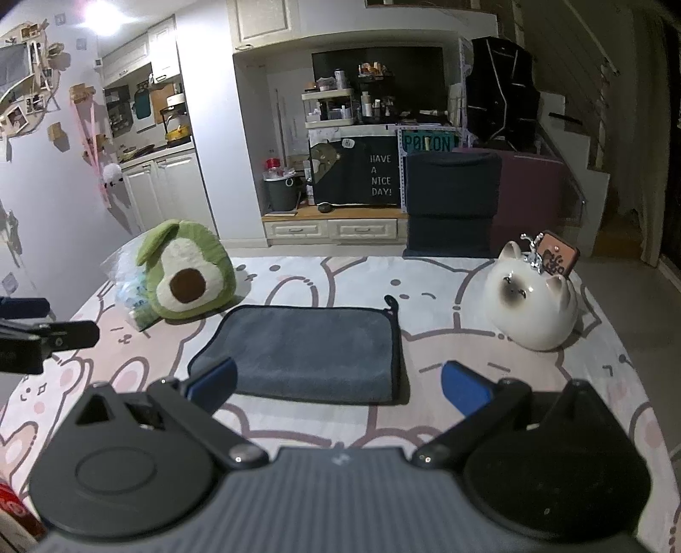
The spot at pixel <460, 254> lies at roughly 1.23 metres from the camera.
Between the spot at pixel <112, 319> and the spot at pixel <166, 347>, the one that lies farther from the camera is the spot at pixel <112, 319>.
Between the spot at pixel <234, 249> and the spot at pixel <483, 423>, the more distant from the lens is the spot at pixel <234, 249>.
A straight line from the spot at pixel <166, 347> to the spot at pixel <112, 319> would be 0.22 metres long.
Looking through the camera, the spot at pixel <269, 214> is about 2.30 metres away.
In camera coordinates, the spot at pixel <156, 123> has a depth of 2.32 metres.
